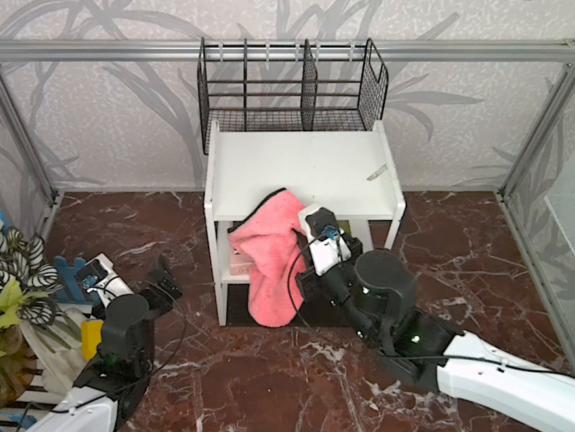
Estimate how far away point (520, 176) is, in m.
1.21
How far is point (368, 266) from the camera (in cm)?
55.9
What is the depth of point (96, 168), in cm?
122.2
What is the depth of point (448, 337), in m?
0.56
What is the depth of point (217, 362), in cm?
94.4
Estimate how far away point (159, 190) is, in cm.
126.1
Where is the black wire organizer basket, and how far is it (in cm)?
(322, 82), 104.1 cm
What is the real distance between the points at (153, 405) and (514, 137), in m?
1.01
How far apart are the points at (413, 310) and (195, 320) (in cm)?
54.2
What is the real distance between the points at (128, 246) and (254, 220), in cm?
51.9
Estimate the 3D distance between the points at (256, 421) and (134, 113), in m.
0.71
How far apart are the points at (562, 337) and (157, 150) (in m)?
1.00
